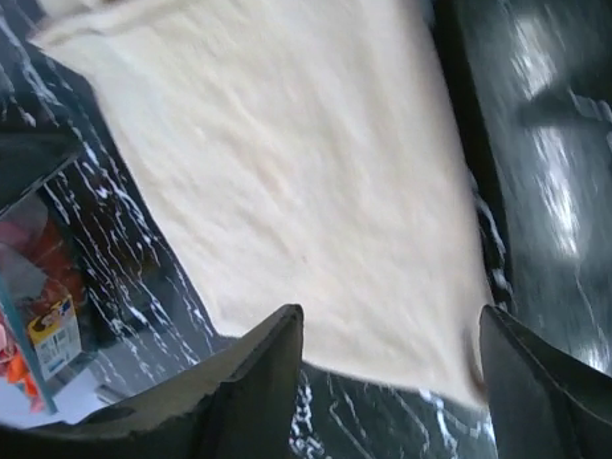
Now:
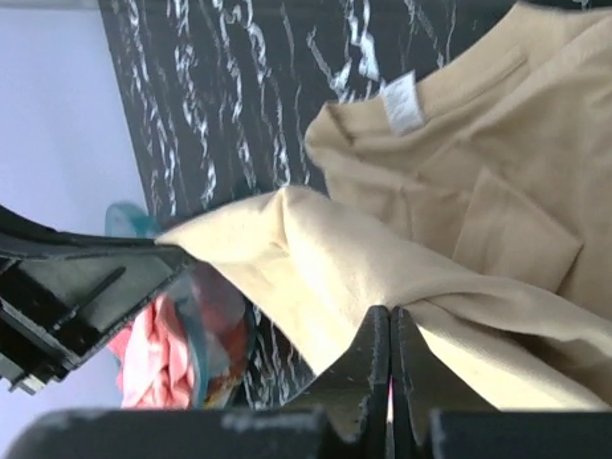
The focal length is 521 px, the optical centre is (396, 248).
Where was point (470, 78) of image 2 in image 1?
out of view
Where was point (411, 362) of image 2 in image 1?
on the gripper
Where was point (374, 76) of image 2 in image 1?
out of view
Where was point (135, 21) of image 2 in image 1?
out of view
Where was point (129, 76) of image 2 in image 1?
out of view
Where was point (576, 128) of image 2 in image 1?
out of view
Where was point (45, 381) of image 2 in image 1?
out of view
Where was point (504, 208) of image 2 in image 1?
out of view
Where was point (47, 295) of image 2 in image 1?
out of view
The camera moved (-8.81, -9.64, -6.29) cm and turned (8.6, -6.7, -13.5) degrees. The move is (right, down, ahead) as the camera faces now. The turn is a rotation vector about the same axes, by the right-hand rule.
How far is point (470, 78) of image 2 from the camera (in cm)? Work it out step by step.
In image 1: out of view, so can't triangulate
Depth ≈ 27.4 cm
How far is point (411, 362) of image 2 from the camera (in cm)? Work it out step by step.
In image 1: it moves with the camera, so can't triangulate
Depth ≈ 9.8 cm
